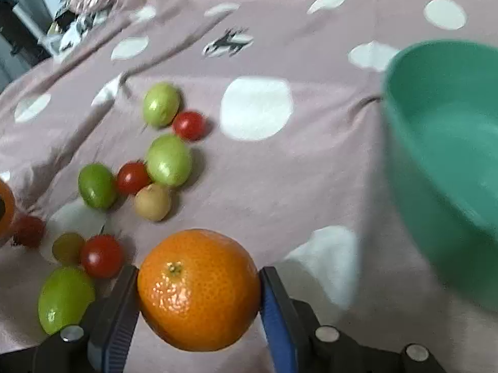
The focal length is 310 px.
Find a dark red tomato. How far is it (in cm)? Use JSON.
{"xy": [103, 254], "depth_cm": 19.7}
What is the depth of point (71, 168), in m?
0.29
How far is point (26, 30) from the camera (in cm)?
111.7
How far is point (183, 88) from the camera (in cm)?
30.8
